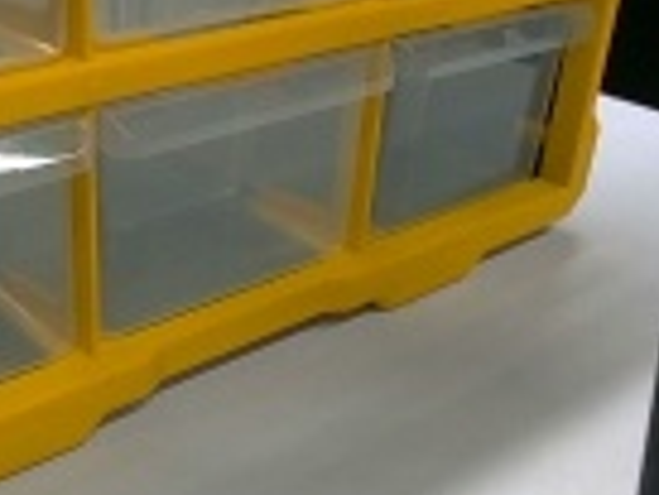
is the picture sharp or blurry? it's pretty blurry and low resolution, with soft edges throughout.
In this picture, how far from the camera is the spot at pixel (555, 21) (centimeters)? As far as I can tell, the spot at pixel (555, 21) is 42.3 centimetres from the camera.
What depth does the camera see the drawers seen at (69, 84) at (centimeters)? From the lens, the drawers seen at (69, 84) are about 27.5 centimetres away.
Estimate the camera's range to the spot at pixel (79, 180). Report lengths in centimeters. Along the camera's viewing axis, the spot at pixel (79, 180) is 29.6 centimetres out.
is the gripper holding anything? no gripper is visible in this shot, so i can't see it holding or touching anything.
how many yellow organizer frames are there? there's just one yellow frame in view.
